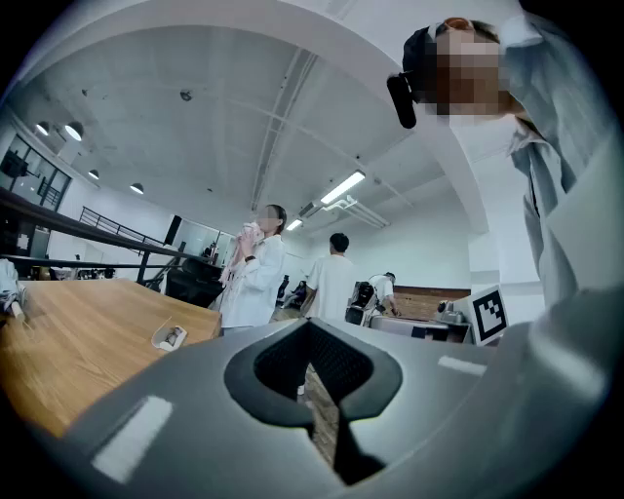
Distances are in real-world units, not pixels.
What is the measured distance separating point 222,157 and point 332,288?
415.7cm

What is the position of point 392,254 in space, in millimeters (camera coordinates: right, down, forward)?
(1903, 241, 2999)

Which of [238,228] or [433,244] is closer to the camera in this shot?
[433,244]

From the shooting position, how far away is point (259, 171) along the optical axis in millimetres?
3517

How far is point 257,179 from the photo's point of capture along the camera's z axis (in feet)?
12.920

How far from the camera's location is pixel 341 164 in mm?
2729

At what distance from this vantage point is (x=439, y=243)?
2.149 m

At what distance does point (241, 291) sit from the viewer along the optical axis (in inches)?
31.81

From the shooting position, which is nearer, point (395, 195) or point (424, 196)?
point (424, 196)

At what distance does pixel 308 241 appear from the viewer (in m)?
6.311

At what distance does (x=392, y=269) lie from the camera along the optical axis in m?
2.897

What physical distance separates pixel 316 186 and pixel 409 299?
333.1 cm

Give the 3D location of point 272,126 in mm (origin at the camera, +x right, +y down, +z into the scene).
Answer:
(-612, -2097, 2157)

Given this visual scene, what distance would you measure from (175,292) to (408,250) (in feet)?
11.965

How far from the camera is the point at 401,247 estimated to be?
2857 millimetres

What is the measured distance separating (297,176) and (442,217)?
3.299 meters

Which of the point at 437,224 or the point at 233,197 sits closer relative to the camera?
the point at 437,224

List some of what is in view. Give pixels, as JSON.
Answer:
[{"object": "tabletop", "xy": [107, 336]}]
